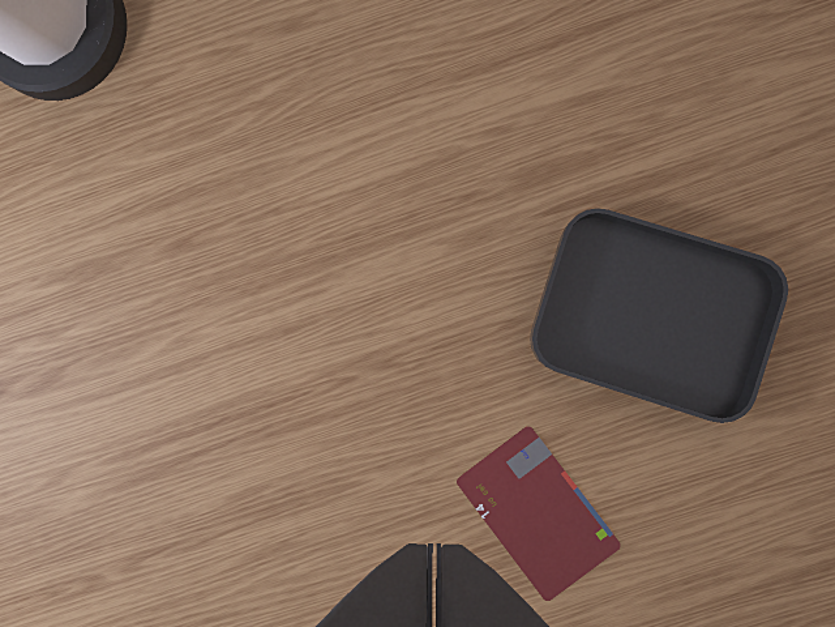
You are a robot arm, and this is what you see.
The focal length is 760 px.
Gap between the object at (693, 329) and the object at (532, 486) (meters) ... 0.035 meters
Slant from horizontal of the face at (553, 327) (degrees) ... 0°
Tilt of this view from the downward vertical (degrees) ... 5°
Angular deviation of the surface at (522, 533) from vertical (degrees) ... 90°
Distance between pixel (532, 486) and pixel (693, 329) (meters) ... 0.127 meters
